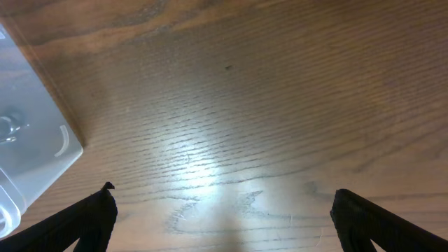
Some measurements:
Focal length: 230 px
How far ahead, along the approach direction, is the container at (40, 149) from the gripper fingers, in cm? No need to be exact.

14 cm

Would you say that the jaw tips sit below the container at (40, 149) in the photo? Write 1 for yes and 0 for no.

1

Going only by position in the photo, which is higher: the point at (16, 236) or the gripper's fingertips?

the gripper's fingertips

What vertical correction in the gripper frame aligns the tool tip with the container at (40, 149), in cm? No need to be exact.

down 5 cm

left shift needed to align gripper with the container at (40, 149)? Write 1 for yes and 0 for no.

1

